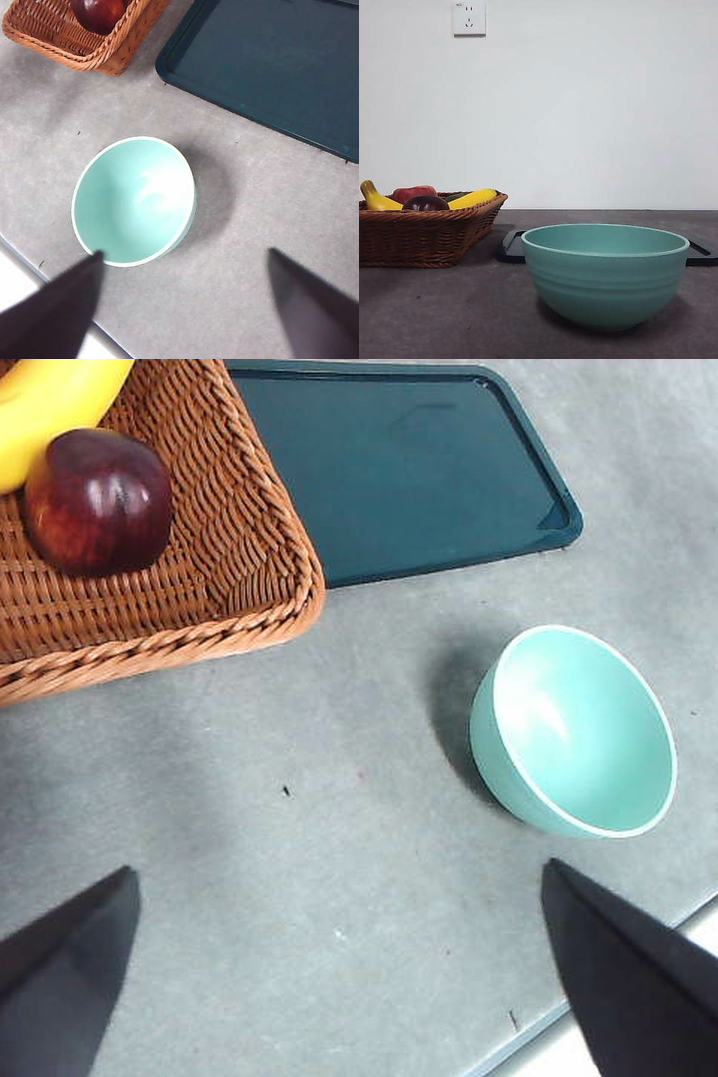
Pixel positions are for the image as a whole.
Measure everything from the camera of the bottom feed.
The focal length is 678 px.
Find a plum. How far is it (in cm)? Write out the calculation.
Location: (96, 502)
Edge pixels: (23, 502), (171, 502)
Size in the image = 171 - 23 = 148 px
True size ~ 6.1 cm
Distance from the camera = focal length * true size / size in the image = 678 * 6.1 / 148 = 27.9 cm
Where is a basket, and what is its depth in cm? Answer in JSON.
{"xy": [259, 584], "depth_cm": 32.6}
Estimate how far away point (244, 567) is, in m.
0.334
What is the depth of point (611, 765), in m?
0.406
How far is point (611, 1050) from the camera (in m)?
0.098
